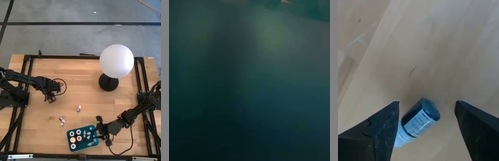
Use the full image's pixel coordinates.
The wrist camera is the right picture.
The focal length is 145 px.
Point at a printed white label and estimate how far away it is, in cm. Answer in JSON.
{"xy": [418, 121], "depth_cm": 9.8}
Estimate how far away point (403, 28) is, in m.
0.094
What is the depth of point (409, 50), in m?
0.097
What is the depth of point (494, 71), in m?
0.090
